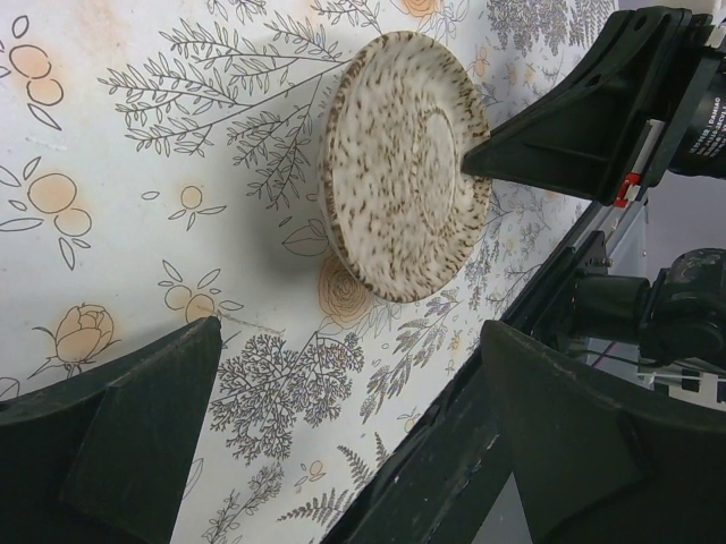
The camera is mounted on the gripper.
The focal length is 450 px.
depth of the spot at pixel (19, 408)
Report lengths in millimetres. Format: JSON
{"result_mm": 74}
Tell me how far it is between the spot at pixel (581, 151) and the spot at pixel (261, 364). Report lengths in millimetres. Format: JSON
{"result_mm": 216}
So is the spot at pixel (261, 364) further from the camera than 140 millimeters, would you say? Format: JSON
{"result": true}
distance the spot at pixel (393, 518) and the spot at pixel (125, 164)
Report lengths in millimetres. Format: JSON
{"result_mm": 242}
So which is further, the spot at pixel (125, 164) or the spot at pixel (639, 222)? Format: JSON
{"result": "spot at pixel (639, 222)"}
